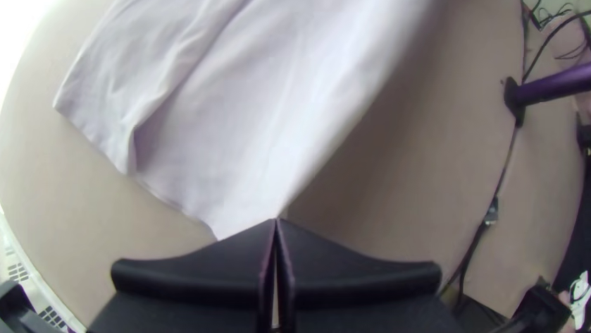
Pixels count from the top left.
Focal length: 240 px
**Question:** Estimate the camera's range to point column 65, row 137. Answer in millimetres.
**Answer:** Somewhere near 197 mm.

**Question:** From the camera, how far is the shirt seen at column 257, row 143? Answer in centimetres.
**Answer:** About 20.5 cm from the camera.

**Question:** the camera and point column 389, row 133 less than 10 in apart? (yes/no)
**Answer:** yes

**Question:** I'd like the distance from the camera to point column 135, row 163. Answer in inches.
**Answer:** It's about 7.9 in away.

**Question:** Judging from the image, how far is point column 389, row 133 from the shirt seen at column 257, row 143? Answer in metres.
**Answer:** Estimated: 0.119 m.

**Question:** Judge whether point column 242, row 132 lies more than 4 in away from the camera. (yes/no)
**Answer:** yes

